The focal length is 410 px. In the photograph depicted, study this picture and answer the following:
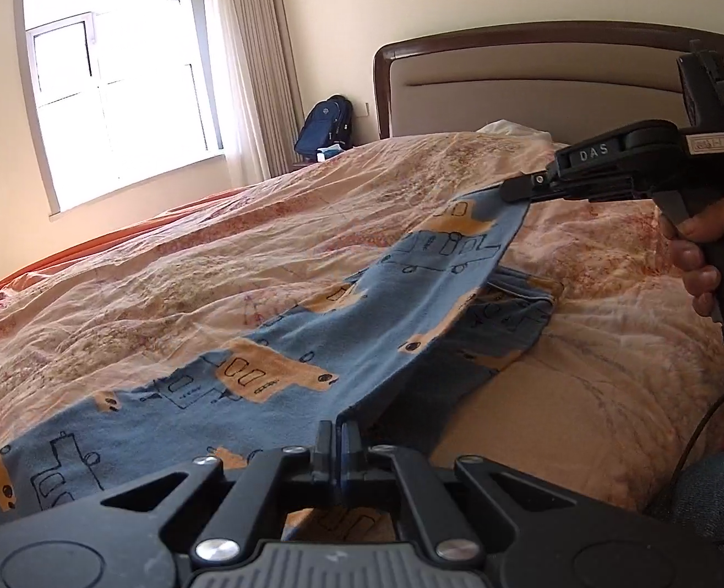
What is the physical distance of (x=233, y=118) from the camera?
2.583 m

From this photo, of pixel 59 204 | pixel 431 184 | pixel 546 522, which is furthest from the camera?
pixel 59 204

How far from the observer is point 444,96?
66.73 inches

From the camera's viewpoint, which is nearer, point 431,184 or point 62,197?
point 431,184

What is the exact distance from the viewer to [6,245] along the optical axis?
5.939 ft

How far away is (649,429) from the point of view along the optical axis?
0.193 meters

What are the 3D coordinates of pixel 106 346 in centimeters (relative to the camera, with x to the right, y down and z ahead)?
(-22.8, 4.3, 31.2)

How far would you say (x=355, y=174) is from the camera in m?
0.735

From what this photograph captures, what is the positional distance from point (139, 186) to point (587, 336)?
2.773 m

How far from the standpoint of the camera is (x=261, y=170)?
106.63 inches

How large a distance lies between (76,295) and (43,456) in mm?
382

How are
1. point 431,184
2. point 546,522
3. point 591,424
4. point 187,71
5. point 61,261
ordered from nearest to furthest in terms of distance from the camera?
point 546,522
point 591,424
point 431,184
point 61,261
point 187,71

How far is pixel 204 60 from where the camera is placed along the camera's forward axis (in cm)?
282.8

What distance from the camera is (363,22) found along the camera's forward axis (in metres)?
2.028

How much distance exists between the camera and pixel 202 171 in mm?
2658

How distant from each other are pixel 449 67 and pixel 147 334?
1.785 meters

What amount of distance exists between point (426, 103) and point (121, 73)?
100.59 inches

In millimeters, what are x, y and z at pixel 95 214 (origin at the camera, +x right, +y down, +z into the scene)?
(-1695, -557, 2197)

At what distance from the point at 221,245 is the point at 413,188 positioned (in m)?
0.288

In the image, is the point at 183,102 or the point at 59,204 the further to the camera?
the point at 183,102

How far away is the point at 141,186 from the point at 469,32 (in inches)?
85.48

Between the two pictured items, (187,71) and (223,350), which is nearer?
(223,350)

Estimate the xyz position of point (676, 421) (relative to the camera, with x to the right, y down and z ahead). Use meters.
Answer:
(0.206, 0.075, 0.197)
